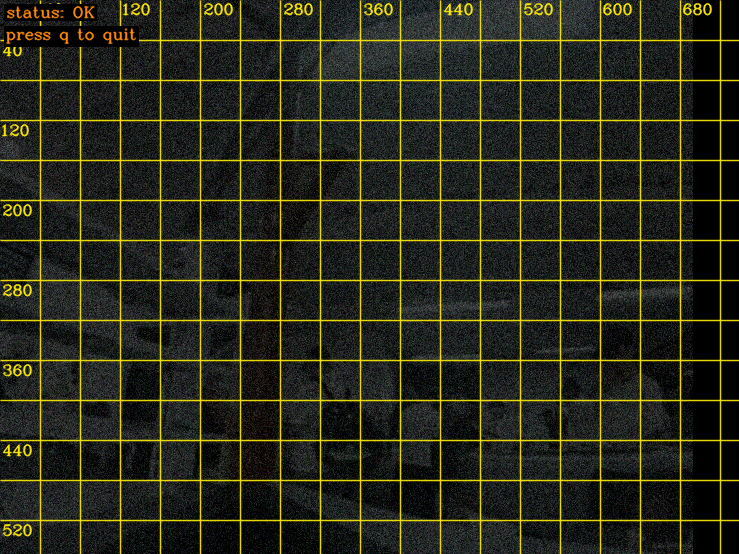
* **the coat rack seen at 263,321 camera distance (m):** 0.26
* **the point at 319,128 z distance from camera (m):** 2.15
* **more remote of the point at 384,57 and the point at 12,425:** point at 384,57
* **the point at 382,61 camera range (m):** 1.35
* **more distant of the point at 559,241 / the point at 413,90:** point at 559,241
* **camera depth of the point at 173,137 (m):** 2.08
